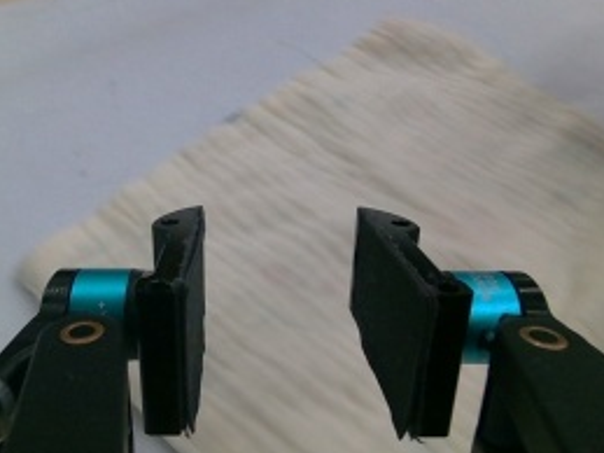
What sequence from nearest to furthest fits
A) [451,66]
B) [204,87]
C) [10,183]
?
[10,183] < [204,87] < [451,66]

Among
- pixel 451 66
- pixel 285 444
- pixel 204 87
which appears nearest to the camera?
pixel 285 444

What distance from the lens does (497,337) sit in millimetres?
76

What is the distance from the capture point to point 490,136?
0.289 metres

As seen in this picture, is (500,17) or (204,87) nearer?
(204,87)

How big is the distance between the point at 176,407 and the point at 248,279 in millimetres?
118

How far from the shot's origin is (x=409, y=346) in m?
0.082

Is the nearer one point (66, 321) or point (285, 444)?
point (66, 321)

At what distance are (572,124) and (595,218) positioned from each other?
0.074m

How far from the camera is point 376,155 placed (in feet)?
0.841

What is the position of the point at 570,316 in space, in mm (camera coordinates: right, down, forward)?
(108, 37, 222)

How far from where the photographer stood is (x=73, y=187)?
0.198 metres

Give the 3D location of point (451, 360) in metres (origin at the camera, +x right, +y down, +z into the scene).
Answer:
(0.022, 0.020, 0.079)

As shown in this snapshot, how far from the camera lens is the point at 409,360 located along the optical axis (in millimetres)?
82

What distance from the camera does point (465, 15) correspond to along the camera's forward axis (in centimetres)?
37.3

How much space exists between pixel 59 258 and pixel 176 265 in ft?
0.398

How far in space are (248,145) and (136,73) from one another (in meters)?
0.074

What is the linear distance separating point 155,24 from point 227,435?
23.0 centimetres

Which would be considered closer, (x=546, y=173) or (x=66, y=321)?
(x=66, y=321)

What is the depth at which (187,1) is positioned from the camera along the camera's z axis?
306 mm

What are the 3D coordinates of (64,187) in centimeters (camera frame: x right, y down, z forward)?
(-9.8, -1.6, 19.7)

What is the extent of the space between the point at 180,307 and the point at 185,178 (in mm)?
150

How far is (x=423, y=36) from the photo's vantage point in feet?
1.119
